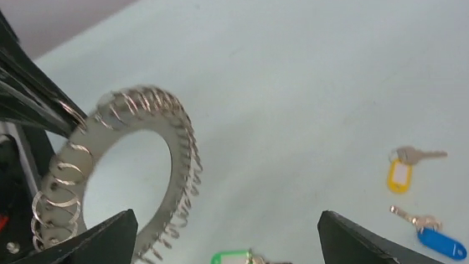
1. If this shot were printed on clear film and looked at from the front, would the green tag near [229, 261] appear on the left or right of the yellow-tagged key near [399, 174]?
left
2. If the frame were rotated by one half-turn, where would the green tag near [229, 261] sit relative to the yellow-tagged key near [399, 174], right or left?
right
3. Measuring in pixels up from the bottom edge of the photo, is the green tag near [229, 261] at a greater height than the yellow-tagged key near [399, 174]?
no
